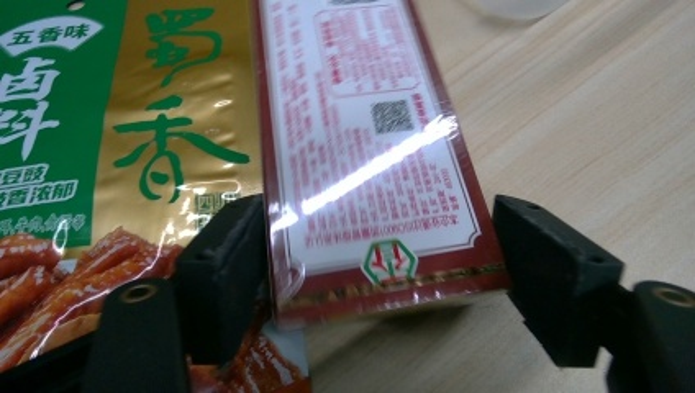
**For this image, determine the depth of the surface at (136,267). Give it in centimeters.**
10.5 cm

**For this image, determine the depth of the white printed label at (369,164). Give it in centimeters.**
10.4 cm

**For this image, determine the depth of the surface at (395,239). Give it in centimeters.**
9.7 cm

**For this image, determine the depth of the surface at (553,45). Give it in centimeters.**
15.2 cm

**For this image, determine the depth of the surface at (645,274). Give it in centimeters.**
11.4 cm

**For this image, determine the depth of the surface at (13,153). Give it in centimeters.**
11.7 cm

